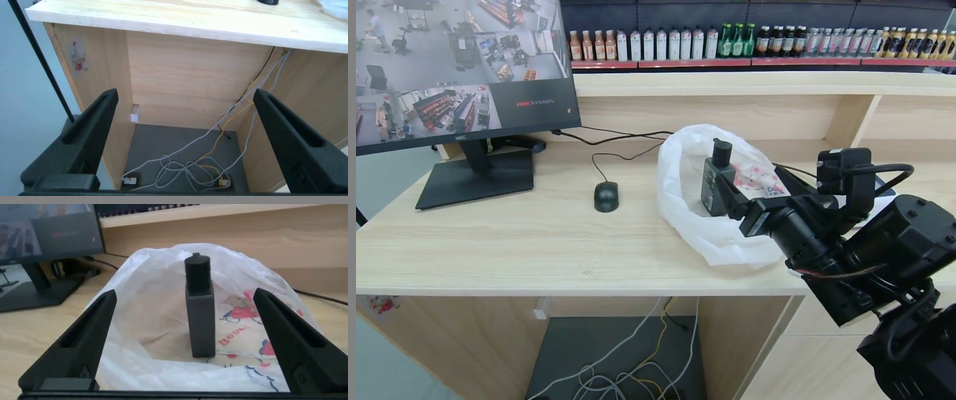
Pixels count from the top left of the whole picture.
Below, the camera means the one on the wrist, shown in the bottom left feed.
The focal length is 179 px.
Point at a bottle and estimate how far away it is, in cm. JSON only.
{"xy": [198, 313], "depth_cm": 21.7}
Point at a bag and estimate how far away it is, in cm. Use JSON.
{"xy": [146, 302], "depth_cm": 29.7}
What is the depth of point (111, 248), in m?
0.595
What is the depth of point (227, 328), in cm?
30.2
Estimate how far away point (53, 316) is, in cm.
41.6
